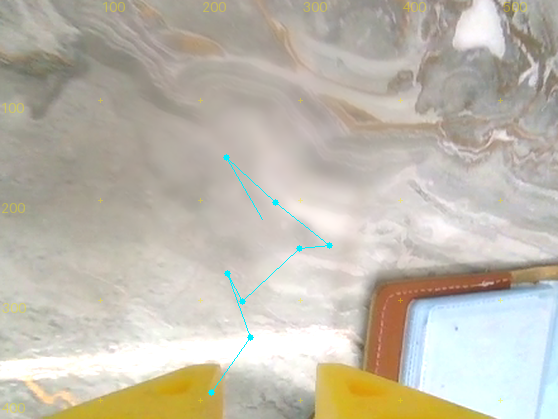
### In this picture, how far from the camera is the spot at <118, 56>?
122 mm

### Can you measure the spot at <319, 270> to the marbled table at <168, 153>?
60 mm

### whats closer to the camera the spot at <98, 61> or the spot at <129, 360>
the spot at <98, 61>

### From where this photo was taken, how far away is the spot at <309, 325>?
161 mm

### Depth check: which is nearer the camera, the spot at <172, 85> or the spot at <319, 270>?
the spot at <172, 85>

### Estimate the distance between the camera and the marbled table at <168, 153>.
132 mm

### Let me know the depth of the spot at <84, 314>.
133 mm

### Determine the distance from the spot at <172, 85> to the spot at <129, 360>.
78 mm

